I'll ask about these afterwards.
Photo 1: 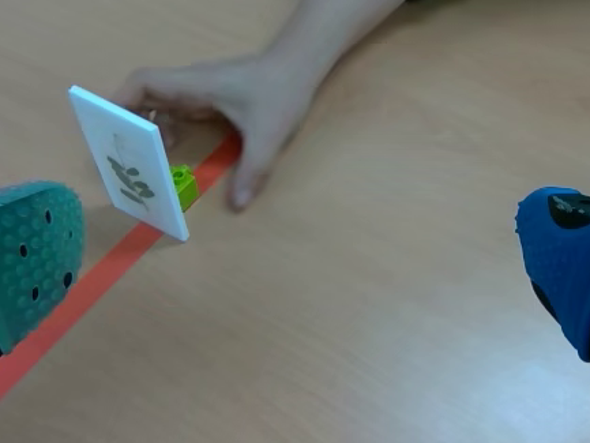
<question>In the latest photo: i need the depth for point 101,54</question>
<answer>49.9 centimeters</answer>
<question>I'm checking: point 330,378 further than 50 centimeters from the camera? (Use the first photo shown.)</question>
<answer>no</answer>
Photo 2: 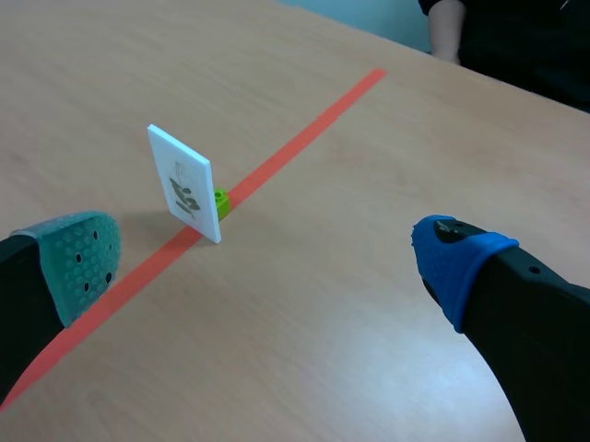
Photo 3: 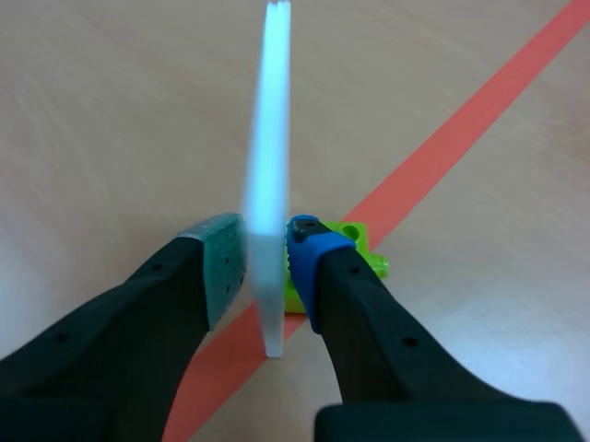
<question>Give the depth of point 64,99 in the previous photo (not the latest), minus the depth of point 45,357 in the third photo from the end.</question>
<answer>13.2 centimeters</answer>
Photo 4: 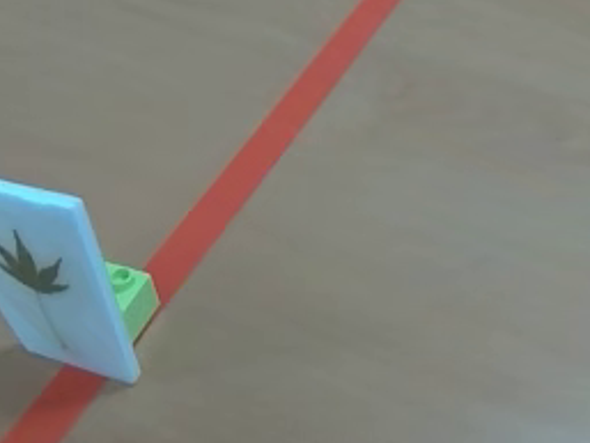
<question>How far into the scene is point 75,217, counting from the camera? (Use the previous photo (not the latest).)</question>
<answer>17.1 centimeters</answer>
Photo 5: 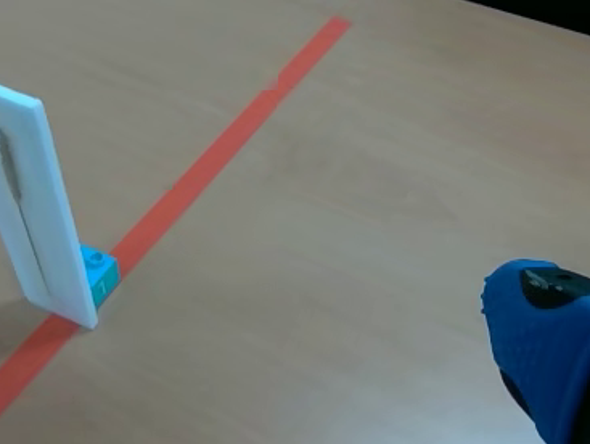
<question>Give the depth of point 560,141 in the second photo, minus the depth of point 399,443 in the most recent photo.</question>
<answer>14.8 centimeters</answer>
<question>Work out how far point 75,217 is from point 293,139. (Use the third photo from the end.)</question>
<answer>11.7 centimeters</answer>
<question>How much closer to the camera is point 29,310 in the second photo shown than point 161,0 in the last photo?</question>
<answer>52.3 centimeters</answer>
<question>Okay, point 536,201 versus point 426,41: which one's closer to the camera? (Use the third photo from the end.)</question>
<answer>point 536,201</answer>
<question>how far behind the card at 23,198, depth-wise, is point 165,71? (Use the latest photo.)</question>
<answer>24.0 centimeters</answer>
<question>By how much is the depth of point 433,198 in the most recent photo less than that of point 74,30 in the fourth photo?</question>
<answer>7.4 centimeters</answer>
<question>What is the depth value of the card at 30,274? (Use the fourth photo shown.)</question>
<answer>33.3 centimeters</answer>
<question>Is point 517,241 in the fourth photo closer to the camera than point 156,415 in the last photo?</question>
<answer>no</answer>
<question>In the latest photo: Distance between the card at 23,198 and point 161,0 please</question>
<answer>37.4 centimeters</answer>
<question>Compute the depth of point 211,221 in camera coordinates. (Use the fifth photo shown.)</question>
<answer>41.7 centimeters</answer>
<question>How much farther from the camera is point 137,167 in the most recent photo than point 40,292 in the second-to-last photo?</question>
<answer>10.8 centimeters</answer>
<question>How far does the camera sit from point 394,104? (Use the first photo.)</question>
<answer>44.3 centimeters</answer>
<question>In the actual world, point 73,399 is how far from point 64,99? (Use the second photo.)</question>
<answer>37.6 centimeters</answer>
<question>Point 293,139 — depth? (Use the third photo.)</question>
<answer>20.3 centimeters</answer>
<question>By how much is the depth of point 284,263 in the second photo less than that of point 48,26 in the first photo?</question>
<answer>20.0 centimeters</answer>
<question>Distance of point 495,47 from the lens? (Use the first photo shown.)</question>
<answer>48.7 centimeters</answer>
